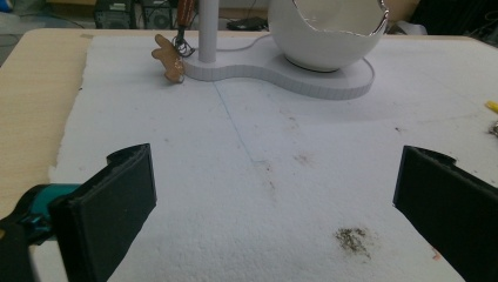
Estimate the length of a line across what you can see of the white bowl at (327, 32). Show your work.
True size ≈ 11.8 cm
Opposite edges: (273, 35), (381, 35)
Size in pixels = 381 - 273 = 108 px
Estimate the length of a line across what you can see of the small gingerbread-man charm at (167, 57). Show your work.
True size ≈ 5.2 cm
Opposite edges: (155, 38), (182, 81)
Size in pixels = √((182 - 155)² + (81 - 38)²) = 51 px
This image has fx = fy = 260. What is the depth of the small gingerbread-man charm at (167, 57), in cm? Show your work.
Depth = focal length · true size / size in pixels = 260 · 5.2 / 51 = 26.5 cm
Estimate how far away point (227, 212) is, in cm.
16.7
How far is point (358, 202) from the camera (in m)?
0.188
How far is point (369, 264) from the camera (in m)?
0.154
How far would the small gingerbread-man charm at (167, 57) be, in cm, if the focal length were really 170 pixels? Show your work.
Depth = focal length · true size / size in pixels = 170 · 5.2 / 51 = 17.3 cm
